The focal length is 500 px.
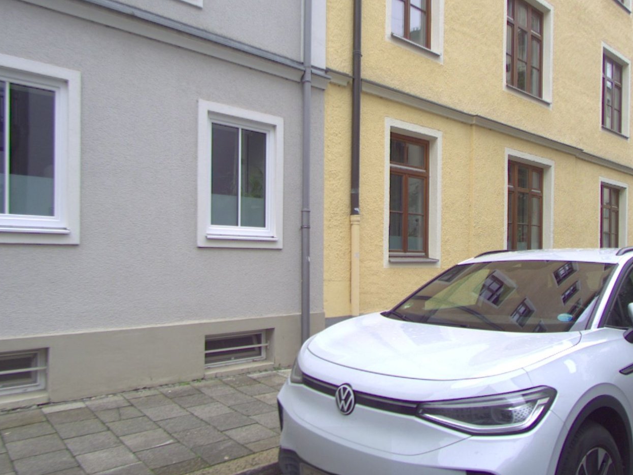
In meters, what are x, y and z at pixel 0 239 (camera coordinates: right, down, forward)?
(-2.77, 0.02, 4.48)

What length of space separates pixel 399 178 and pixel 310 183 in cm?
266

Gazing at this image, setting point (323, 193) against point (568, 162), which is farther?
point (568, 162)

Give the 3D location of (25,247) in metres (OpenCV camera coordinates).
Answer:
(-2.63, 0.09, 4.62)

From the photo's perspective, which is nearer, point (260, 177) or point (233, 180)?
point (233, 180)

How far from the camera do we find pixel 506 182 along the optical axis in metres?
9.63

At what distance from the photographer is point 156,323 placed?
5.35 metres

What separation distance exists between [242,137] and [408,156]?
3.30m

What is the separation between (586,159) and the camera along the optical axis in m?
11.9

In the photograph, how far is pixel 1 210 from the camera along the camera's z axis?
460cm

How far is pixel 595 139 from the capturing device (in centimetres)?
1229

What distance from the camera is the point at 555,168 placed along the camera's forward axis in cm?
1087

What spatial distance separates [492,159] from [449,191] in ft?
4.52

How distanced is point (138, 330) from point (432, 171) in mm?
5456

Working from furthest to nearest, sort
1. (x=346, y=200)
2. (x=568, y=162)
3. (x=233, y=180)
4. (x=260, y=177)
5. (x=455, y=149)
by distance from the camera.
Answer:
1. (x=568, y=162)
2. (x=455, y=149)
3. (x=346, y=200)
4. (x=260, y=177)
5. (x=233, y=180)

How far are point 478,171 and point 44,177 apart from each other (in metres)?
6.93

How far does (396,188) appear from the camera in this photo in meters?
8.69

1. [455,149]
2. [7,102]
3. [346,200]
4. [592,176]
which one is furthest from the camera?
[592,176]

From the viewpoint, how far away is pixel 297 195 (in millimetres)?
6552

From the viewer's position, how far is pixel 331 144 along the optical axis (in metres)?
6.97

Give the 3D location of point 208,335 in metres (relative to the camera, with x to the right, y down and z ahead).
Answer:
(-1.26, 1.10, 5.90)

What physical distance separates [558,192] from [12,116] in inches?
402

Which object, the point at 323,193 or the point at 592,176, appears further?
the point at 592,176
